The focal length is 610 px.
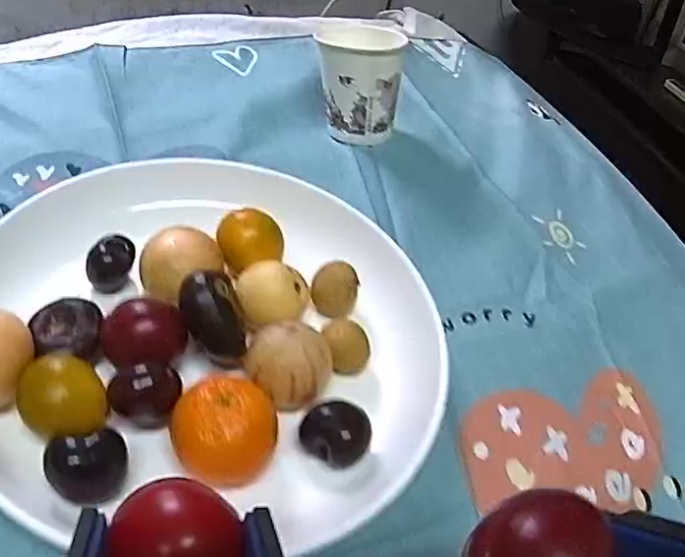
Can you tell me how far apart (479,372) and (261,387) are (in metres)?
0.133

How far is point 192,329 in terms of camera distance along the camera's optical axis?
26.9 centimetres

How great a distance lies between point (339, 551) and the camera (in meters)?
0.245

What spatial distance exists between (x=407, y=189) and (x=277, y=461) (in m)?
0.239

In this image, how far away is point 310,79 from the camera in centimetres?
52.0

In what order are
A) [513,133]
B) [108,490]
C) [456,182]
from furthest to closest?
[513,133]
[456,182]
[108,490]

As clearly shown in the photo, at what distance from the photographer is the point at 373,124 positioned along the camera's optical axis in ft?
1.511

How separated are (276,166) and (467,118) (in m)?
0.207

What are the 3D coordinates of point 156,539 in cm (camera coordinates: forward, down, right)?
(10.4, 5.0, -3.4)

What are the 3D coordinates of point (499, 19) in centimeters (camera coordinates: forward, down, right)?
(129.8, -60.1, 39.7)

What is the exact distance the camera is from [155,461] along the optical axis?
0.250m

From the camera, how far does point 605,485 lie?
0.999 ft

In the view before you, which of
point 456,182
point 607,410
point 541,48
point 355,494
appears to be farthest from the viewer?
point 541,48

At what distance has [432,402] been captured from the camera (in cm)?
27.6

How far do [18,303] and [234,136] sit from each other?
0.215m

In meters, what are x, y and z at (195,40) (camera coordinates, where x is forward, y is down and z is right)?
(0.541, -0.232, -0.128)

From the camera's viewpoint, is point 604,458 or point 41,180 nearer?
point 604,458

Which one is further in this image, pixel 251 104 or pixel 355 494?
pixel 251 104

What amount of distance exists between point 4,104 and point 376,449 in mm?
394

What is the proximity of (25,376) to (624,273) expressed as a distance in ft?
1.322

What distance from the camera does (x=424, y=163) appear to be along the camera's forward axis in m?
0.466

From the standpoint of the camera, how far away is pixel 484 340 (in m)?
0.354

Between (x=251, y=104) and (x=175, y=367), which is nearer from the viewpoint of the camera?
(x=175, y=367)
